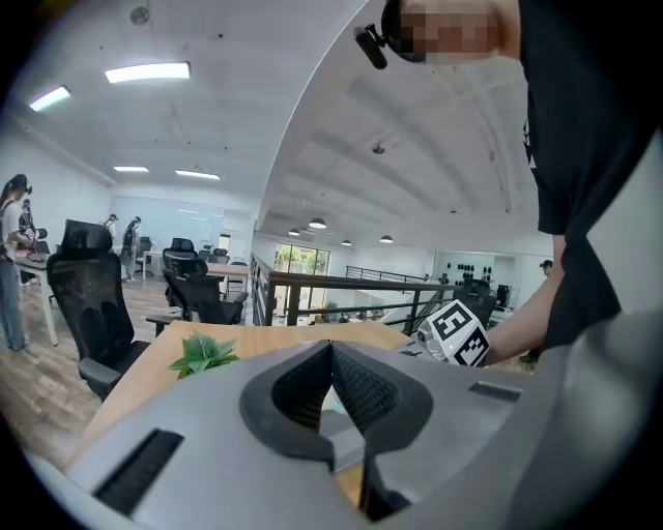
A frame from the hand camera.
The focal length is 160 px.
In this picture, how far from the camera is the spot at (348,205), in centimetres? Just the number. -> 601.7
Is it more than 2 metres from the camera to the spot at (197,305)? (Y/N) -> N
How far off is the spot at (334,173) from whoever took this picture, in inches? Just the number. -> 164.4
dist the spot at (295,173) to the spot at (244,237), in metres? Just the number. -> 2.702
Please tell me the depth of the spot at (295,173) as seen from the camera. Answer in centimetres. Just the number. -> 426.2
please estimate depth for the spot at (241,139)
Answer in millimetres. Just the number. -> 2824
